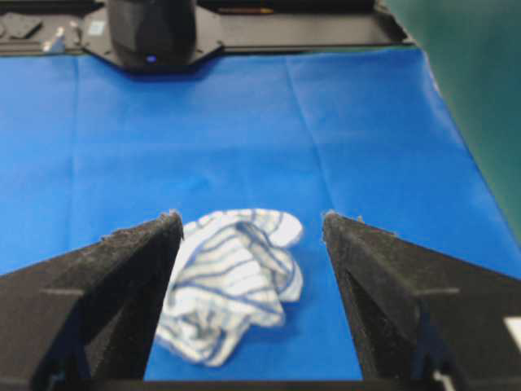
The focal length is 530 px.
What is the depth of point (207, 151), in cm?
63.1
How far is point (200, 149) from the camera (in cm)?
63.1
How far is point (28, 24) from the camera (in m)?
0.796
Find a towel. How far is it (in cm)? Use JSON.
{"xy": [232, 278], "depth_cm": 44.8}
